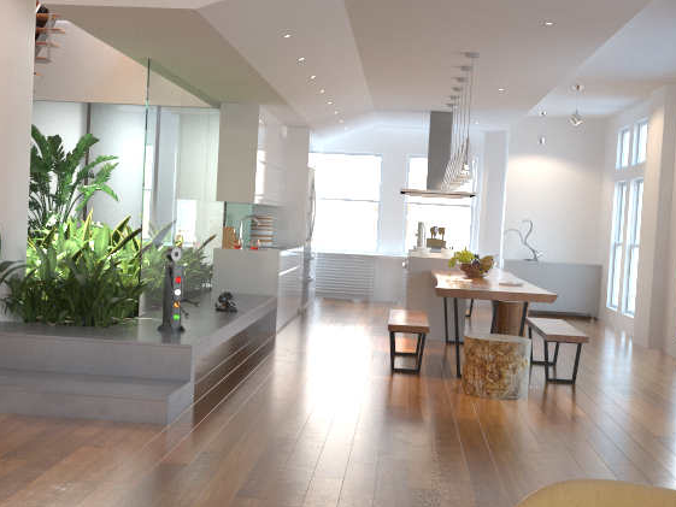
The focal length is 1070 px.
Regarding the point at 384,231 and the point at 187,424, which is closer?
the point at 187,424

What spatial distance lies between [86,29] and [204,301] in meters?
3.41

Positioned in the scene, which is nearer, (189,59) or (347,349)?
(189,59)

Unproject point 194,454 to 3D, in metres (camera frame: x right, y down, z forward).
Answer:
(-0.69, 0.97, 5.12)

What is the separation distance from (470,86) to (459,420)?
4.87 m

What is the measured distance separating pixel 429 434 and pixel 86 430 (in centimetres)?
188

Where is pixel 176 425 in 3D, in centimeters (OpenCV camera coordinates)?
(-88, 94, 578)

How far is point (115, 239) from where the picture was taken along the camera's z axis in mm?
10038

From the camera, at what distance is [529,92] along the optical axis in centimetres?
1073

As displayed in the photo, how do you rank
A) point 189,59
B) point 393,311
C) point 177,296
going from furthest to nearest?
point 393,311 → point 189,59 → point 177,296

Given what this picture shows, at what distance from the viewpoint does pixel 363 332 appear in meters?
11.1

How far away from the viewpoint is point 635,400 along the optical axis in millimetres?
7624

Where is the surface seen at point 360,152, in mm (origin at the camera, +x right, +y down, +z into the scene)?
(330, -1476, 15677)

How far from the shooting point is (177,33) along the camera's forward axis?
661 cm

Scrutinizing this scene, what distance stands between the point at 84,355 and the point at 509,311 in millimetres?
5212

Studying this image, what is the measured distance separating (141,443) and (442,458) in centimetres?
151

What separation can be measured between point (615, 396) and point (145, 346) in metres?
3.46

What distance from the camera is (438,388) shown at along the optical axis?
7.65m

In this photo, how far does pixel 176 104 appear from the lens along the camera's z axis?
343 inches

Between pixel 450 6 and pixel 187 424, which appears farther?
pixel 450 6

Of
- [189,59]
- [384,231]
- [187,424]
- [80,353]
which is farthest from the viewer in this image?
[384,231]

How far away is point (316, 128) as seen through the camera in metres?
13.3

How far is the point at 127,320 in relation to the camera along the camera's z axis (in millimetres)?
7518
